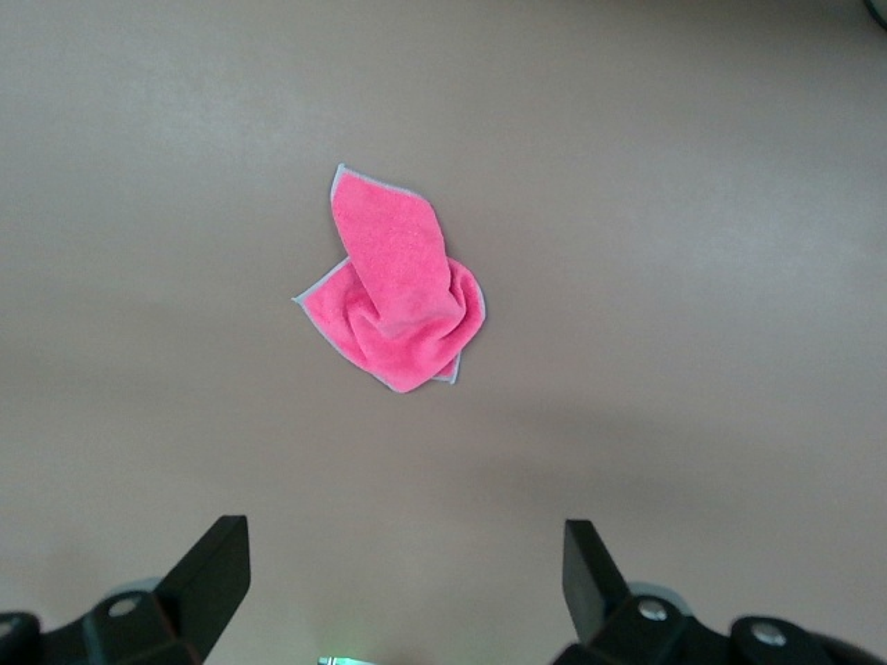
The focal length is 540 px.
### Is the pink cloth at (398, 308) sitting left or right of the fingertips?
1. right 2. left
2.

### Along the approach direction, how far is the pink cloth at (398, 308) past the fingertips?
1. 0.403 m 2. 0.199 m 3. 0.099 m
1.

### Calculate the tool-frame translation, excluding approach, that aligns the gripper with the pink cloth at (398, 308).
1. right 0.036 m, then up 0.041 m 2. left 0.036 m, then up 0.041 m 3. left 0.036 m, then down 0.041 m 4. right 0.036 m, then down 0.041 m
2.

